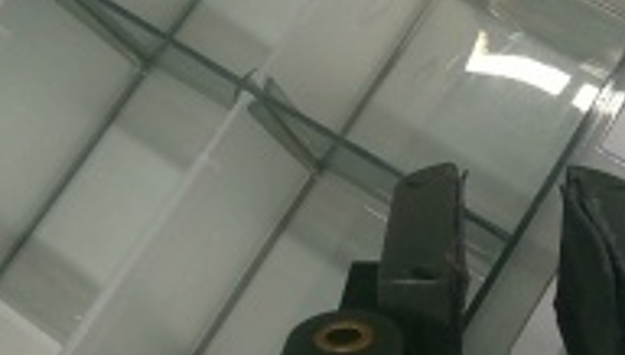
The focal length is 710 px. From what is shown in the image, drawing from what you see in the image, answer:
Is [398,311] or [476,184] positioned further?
[476,184]

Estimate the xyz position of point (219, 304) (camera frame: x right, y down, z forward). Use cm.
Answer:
(-1.8, 2.6, 14.9)

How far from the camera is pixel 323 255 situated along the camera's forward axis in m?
0.148

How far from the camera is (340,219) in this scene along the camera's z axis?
149 millimetres

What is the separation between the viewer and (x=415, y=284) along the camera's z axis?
0.074 meters

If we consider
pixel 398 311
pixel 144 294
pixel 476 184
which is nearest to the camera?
pixel 398 311

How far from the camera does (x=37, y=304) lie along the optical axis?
0.537 ft

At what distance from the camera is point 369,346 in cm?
6.9

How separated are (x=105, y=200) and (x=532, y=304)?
0.095 metres

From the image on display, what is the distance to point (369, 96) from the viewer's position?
0.155 m

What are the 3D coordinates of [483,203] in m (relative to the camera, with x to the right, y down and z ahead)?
(0.035, 0.005, 0.143)

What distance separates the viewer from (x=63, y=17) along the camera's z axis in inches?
5.75

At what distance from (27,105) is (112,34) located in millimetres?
22

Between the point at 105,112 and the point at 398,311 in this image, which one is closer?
the point at 398,311

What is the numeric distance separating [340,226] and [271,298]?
2.0 cm

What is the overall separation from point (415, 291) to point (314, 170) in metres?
0.077

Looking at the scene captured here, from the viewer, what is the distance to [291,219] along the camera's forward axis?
0.152 metres

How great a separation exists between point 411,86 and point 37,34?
72 millimetres

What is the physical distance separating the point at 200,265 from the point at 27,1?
55 millimetres

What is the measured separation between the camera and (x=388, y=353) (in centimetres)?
6.7

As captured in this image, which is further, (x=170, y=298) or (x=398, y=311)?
(x=170, y=298)

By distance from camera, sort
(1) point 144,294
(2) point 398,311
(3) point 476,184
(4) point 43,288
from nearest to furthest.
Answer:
(2) point 398,311
(1) point 144,294
(3) point 476,184
(4) point 43,288

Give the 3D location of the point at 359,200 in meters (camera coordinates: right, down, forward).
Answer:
(0.010, 0.005, 0.148)
